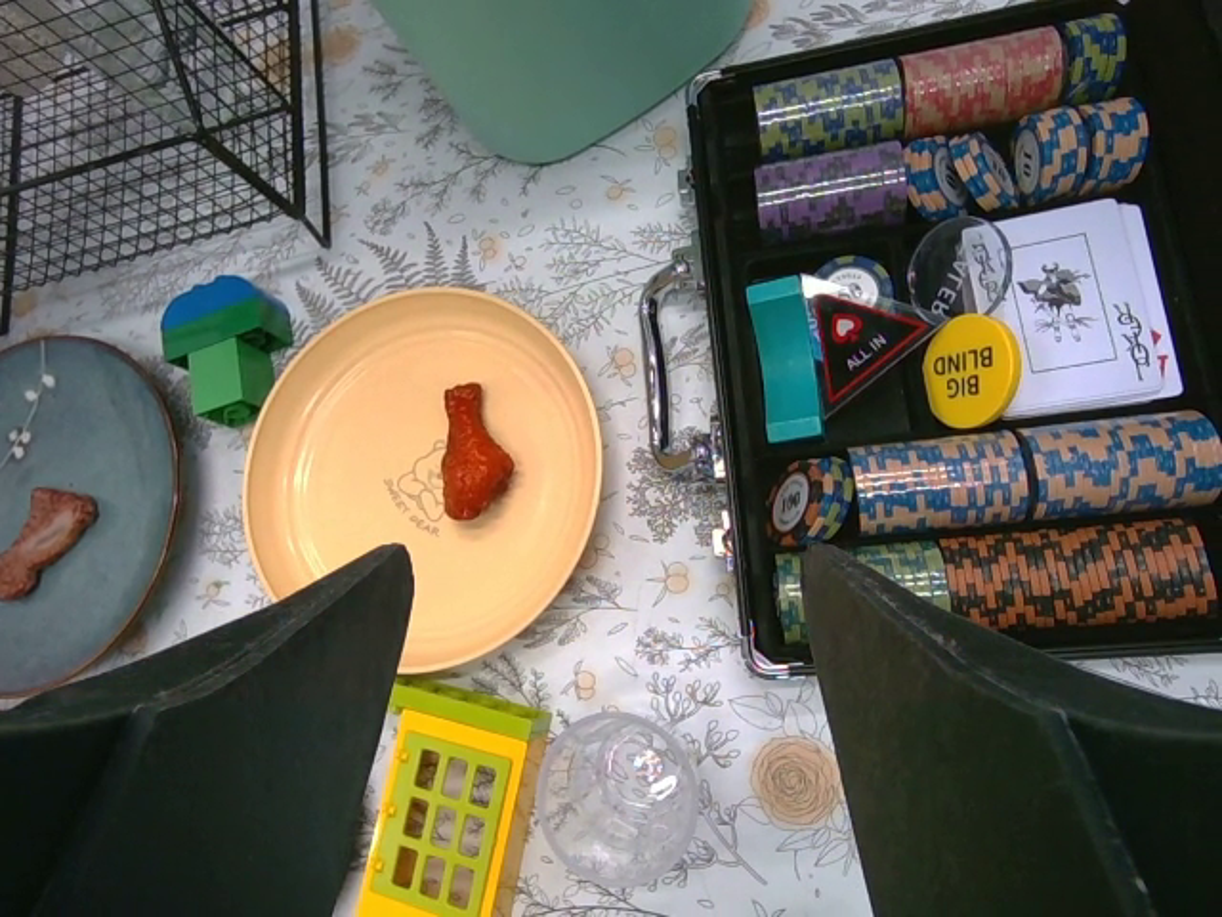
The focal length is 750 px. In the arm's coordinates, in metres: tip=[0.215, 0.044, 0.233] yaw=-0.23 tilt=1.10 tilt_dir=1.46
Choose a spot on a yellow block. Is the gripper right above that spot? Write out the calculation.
Yellow block: at (449, 824)
Going straight down, the gripper lands at: (717, 603)
Offset right in the picture ≈ -0.120 m
Offset up in the picture ≈ -0.099 m
Picture right, in the arm's axes = (cos(yaw), sin(yaw)) = (cos(-0.23), sin(-0.23)) = (0.974, -0.228)
Picture up, in the arm's axes = (-sin(yaw), cos(yaw)) = (0.228, 0.974)
Move = offset right * picture right + offset up * picture up = -0.120 * (0.974, -0.228) + (-0.099) * (0.228, 0.974) = (-0.139, -0.069) m
New position = tip + move = (0.215, 0.044) + (-0.139, -0.069) = (0.076, -0.025) m
Distance to move = sqrt((-0.139)^2 + (-0.069)^2) = 0.155 m
Lined up (within 0.02 m)? 0.155 >= 0.02, so no
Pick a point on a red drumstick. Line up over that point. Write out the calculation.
Red drumstick: at (472, 453)
Going straight down, the gripper lands at: (717, 603)
Offset right in the picture ≈ -0.115 m
Offset up in the picture ≈ 0.073 m
Picture right, in the arm's axes = (cos(yaw), sin(yaw)) = (cos(-0.23), sin(-0.23)) = (0.974, -0.228)
Picture up, in the arm's axes = (-sin(yaw), cos(yaw)) = (0.228, 0.974)
Move = offset right * picture right + offset up * picture up = -0.115 * (0.974, -0.228) + 0.073 * (0.228, 0.974) = (-0.095, 0.097) m
New position = tip + move = (0.215, 0.044) + (-0.095, 0.097) = (0.120, 0.141) m
Distance to move = sqrt((-0.095)^2 + 0.097^2) = 0.136 m
Lined up to begin with (within 0.02 m)? 0.136 >= 0.02, so no
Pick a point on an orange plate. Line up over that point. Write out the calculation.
Orange plate: at (365, 480)
Going straight down, the gripper lands at: (717, 603)
Offset right in the picture ≈ -0.188 m
Offset up in the picture ≈ 0.067 m
Picture right, in the arm's axes = (cos(yaw), sin(yaw)) = (cos(-0.23), sin(-0.23)) = (0.974, -0.228)
Picture up, in the arm's axes = (-sin(yaw), cos(yaw)) = (0.228, 0.974)
Move = offset right * picture right + offset up * picture up = -0.188 * (0.974, -0.228) + 0.067 * (0.228, 0.974) = (-0.168, 0.108) m
New position = tip + move = (0.215, 0.044) + (-0.168, 0.108) = (0.047, 0.152) m
Distance to move = sqrt((-0.168)^2 + 0.108^2) = 0.200 m
Lined up to begin with (within 0.02 m)? 0.200 >= 0.02, so no
